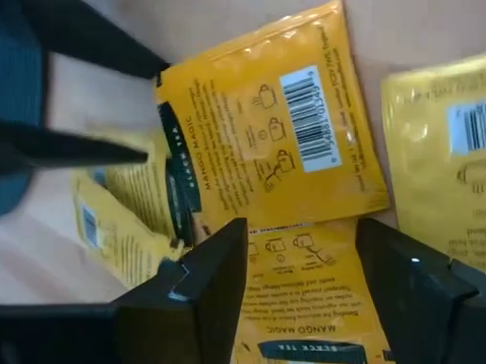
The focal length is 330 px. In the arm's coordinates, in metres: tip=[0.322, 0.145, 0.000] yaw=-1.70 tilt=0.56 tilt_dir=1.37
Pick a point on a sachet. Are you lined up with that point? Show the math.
Sachet: at (300, 293)
Spot straight below the gripper: (316, 231)
Offset right in the image ≈ -0.005 m
Offset up in the image ≈ -0.025 m
Image right, in the arm's axes = (cos(yaw), sin(yaw)) = (cos(-1.70), sin(-1.70)) = (-0.129, -0.992)
Image up, in the arm's axes = (-sin(yaw), cos(yaw)) = (0.992, -0.129)
Move = offset right × image right + offset up × image up = -0.005 × (-0.129, -0.992) + (-0.025) × (0.992, -0.129) = (-0.024, 0.008) m
New position = tip + move = (0.322, 0.145) + (-0.024, 0.008) = (0.298, 0.153) m
Distance to move = √((-0.024)² + 0.008²) = 0.025 m
Lined up (within 0.02 m)? 0.025 ≥ 0.02, so no
